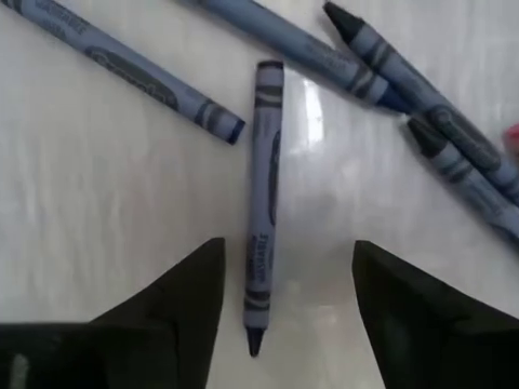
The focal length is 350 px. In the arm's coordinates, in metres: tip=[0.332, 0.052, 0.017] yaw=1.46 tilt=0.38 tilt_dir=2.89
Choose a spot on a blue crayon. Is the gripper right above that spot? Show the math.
Blue crayon: pixel (58, 21)
Going straight down, the gripper lands at: (286, 255)
Gap right in the image ~ -0.065 m
Gap up in the image ~ 0.067 m
Image right, in the arm's axes = (cos(yaw), sin(yaw)) = (cos(1.46), sin(1.46)) = (0.111, 0.994)
Image up, in the arm's axes = (-sin(yaw), cos(yaw)) = (-0.994, 0.111)
Move = gap right * image right + gap up * image up = -0.065 * (0.111, 0.994) + 0.067 * (-0.994, 0.111) = (-0.074, -0.057) m
Goal = tip + move = (0.332, 0.052) + (-0.074, -0.057) = (0.258, -0.005) m
Length of the move = sqrt((-0.074)**2 + (-0.057)**2) = 0.093 m
Lined up (within 0.02 m)? 0.093 >= 0.02, so no
